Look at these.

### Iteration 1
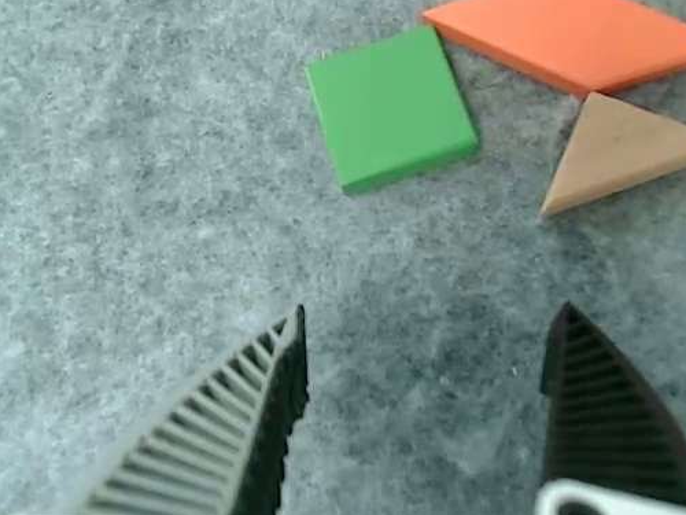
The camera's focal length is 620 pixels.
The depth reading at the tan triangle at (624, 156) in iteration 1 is one hundred thirty-five millimetres.

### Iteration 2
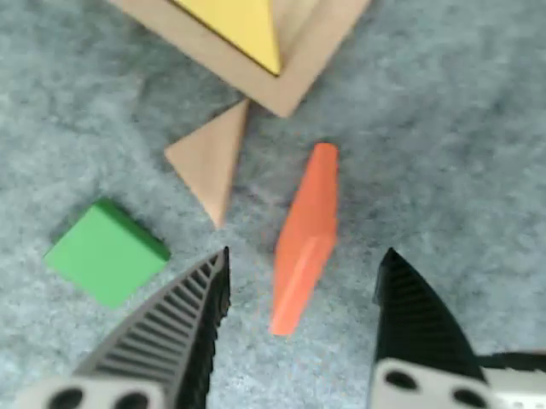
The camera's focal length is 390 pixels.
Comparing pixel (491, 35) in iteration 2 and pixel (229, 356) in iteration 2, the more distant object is pixel (229, 356) in iteration 2.

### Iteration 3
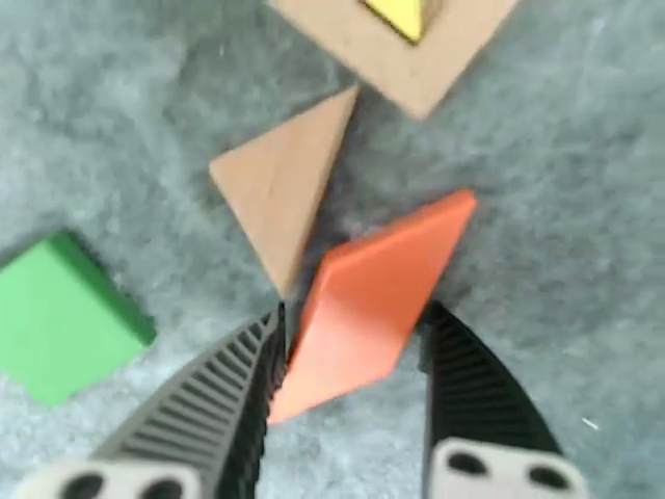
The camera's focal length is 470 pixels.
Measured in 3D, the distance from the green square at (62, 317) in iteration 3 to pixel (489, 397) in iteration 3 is ninety-three millimetres.
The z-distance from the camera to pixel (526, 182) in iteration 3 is one hundred one millimetres.

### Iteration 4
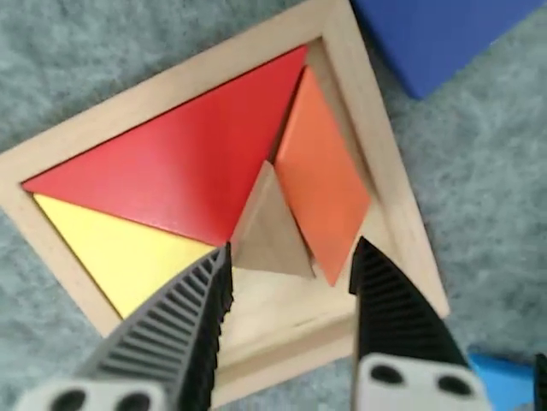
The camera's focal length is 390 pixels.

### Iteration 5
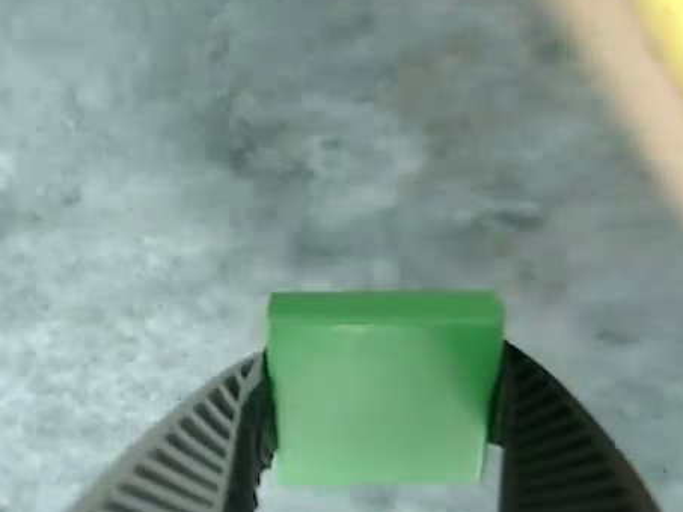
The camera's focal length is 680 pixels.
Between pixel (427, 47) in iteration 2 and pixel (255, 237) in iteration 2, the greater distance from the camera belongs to pixel (255, 237) in iteration 2.
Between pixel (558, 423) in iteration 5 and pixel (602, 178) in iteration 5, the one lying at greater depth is pixel (602, 178) in iteration 5.
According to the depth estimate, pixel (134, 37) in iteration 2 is one hundred twenty-one millimetres from the camera.
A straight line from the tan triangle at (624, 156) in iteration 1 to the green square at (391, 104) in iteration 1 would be fifty-three millimetres long.
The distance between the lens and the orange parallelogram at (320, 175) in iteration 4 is one hundred twenty-one millimetres.
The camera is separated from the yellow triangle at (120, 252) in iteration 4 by one hundred twenty-six millimetres.
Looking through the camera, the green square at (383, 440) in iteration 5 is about one hundred twenty-one millimetres away.
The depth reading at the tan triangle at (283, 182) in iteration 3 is ninety-six millimetres.
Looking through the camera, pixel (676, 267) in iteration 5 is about one hundred thirty-eight millimetres away.
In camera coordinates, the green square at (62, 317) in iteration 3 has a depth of one hundred eight millimetres.
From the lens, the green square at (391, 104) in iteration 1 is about one hundred forty-two millimetres away.
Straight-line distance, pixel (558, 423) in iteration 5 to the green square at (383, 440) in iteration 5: thirty-three millimetres.
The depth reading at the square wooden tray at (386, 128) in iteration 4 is one hundred twenty millimetres.
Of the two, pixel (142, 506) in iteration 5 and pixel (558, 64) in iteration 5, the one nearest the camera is pixel (142, 506) in iteration 5.
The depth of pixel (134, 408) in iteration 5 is one hundred fifty-five millimetres.
